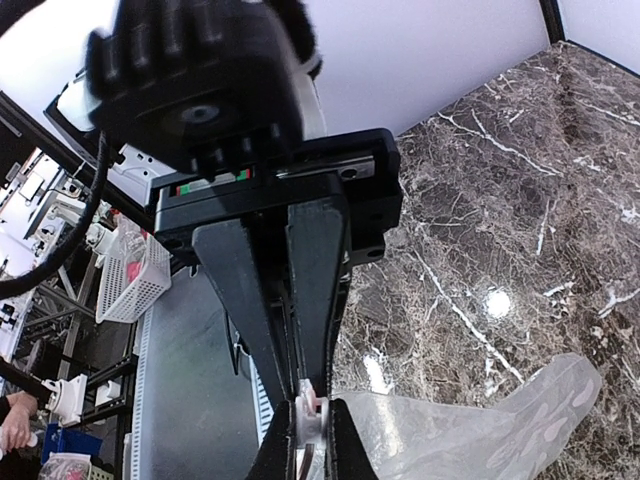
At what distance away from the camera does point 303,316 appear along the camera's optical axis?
10.7 cm

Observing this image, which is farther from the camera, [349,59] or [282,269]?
[349,59]

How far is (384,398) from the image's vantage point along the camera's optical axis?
374 mm

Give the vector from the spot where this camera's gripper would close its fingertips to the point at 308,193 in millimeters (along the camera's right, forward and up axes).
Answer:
(-1, 20, 68)

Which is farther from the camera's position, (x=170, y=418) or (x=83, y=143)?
(x=170, y=418)

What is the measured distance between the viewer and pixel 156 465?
0.513m

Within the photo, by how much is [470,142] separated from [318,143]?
1.609 ft

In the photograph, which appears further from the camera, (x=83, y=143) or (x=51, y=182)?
(x=51, y=182)

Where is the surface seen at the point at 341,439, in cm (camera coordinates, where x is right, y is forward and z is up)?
(0.7, 7.0, -4.6)

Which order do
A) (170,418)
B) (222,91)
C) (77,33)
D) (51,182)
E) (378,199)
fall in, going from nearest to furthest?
(222,91), (378,199), (77,33), (170,418), (51,182)

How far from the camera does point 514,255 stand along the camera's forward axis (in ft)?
1.235

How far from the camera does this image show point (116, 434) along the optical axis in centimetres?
62.9

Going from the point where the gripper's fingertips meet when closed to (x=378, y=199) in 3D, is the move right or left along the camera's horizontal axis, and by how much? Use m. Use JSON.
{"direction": "right", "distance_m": 0.027}

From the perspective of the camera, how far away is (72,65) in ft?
1.523

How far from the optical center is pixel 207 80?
0.190 feet

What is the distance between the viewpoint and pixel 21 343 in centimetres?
230.2

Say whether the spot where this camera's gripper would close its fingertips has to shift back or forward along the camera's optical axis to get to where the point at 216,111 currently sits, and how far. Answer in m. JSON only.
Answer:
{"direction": "back", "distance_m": 0.022}

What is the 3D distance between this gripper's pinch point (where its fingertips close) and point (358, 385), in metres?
0.344

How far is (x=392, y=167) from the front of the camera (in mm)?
126

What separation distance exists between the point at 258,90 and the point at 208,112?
1.3 cm

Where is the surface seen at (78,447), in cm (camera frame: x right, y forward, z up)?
(-138.5, 145.8, -123.3)

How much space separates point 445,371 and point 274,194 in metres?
0.335

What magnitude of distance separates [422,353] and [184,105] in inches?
15.44

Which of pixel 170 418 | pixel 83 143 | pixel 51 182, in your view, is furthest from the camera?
pixel 51 182

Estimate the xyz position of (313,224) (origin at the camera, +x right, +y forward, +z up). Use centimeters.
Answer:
(0.1, 11.1, 0.5)

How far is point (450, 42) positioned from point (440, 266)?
437 millimetres

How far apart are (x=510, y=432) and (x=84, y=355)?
3553 mm
